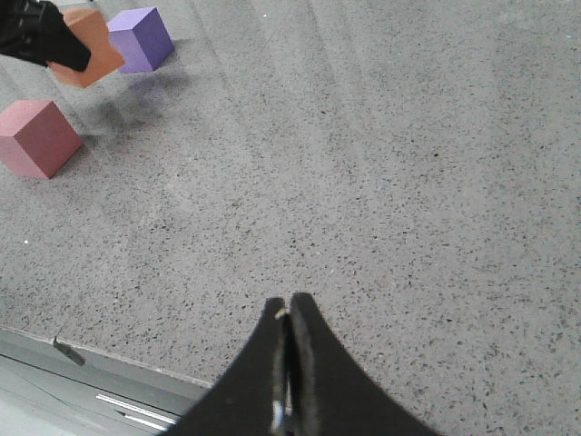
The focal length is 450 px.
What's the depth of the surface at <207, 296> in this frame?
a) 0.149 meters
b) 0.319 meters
b
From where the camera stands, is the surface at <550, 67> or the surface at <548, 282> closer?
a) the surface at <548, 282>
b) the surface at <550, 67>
a
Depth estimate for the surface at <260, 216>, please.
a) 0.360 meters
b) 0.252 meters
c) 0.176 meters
a
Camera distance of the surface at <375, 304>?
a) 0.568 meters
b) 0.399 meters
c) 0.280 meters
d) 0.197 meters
c
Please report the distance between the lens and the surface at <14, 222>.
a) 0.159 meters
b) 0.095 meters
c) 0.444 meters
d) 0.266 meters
c
